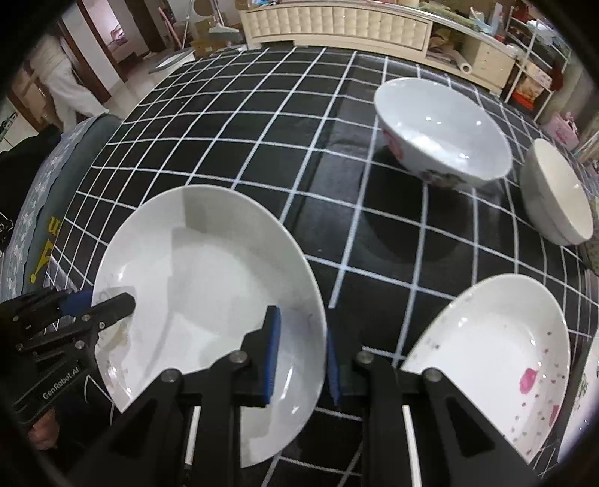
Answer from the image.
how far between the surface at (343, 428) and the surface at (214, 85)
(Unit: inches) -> My estimate is 16 inches.
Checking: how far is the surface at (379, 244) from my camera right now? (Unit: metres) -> About 0.15 metres from the camera.
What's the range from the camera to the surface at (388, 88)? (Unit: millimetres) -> Approximately 137 millimetres.
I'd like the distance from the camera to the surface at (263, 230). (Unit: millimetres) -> I'd estimate 127 millimetres.
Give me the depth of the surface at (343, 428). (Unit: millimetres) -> Somewhere near 115 millimetres.
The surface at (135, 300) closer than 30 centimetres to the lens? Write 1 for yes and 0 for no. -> 1
